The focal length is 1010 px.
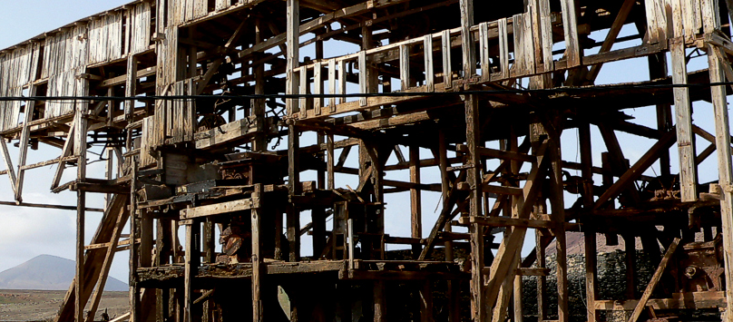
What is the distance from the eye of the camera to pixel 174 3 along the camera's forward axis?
90.4 feet

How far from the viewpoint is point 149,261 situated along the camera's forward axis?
93.6 ft

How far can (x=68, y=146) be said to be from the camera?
1249 inches

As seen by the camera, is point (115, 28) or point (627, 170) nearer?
point (627, 170)

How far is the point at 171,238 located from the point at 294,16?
9716mm

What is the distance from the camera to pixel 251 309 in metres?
25.2

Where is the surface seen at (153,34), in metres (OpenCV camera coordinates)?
(-6.26, -3.74, 29.58)

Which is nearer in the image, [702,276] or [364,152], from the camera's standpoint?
[702,276]

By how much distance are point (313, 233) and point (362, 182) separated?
2273 millimetres

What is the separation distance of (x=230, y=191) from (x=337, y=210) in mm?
2755

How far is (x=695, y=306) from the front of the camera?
19757mm

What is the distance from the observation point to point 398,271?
2024cm

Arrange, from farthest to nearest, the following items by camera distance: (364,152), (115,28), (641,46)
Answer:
(115,28)
(364,152)
(641,46)

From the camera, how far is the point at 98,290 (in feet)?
103

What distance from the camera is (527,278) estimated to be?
3208 centimetres

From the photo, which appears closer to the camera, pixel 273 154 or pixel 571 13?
pixel 571 13

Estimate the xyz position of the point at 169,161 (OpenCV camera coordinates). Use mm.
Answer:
(-5314, 25, 27101)

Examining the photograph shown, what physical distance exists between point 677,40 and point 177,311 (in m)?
15.0

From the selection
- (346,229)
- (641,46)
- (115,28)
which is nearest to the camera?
(641,46)

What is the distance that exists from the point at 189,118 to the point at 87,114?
6.08 m

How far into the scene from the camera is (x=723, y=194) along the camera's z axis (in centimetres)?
1707

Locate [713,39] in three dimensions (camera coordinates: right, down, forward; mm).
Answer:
(5827, -2044, 17278)

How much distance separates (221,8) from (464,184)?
9.32 metres
